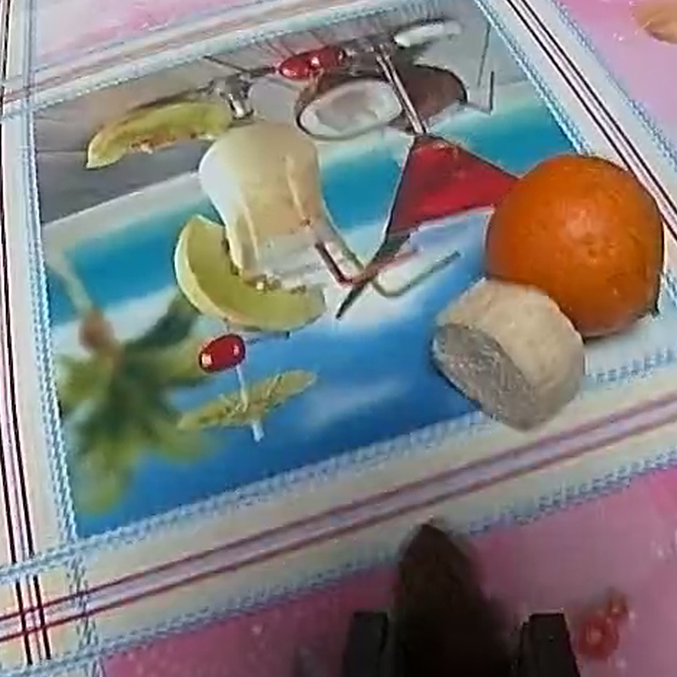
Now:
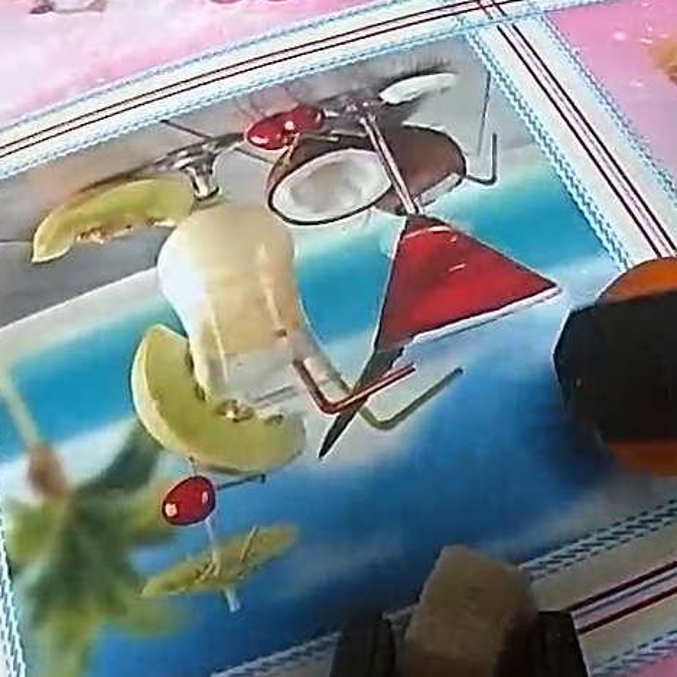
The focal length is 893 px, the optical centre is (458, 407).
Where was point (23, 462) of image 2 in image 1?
[76, 325]
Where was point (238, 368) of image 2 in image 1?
[268, 250]
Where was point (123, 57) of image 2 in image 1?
[166, 5]
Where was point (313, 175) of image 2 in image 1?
[335, 101]
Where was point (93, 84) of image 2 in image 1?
[139, 27]
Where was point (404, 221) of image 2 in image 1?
[413, 138]
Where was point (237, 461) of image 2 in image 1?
[265, 321]
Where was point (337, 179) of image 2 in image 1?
[355, 105]
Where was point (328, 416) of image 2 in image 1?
[344, 287]
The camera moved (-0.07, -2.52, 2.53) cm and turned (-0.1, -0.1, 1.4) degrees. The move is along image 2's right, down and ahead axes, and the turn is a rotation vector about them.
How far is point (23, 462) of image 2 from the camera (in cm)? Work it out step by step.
In image 1: (76, 325)
Lens distortion: too large to triangulate
Depth by eye ~ 14.6 cm
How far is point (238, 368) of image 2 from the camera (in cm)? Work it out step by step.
In image 1: (268, 250)
Lens distortion: small
Corrected for the turn = (268, 250) rotated by (0.1, 0.1, -1.4) degrees = (266, 253)
Disparity in y = 253 - 368 = -115 px
Pixels from centre = 253 - 407 = -154 px
Depth = (focal length * move down - pixels from centre * move ahead) / disparity = (893 * (-2.52) - (-154) * 2.53) / (-115) = (-2250.36 - (-389.62)) / (-115) = -1860.74 / (-115) = 16.2 cm
